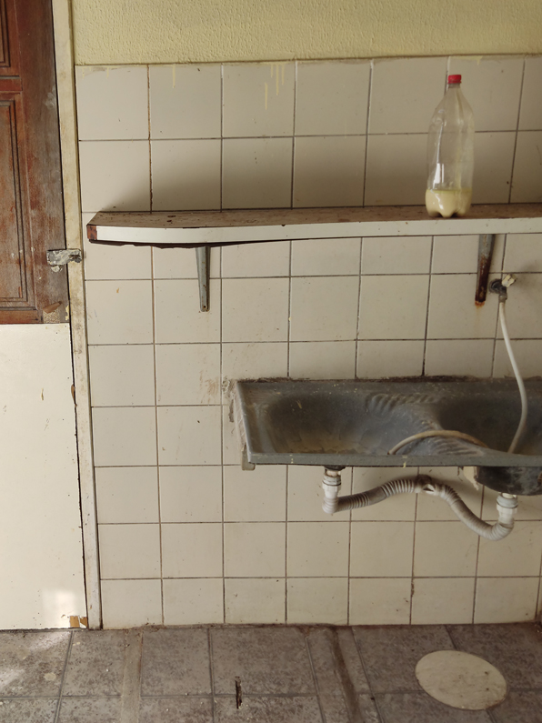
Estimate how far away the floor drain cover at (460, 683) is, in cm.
233.7
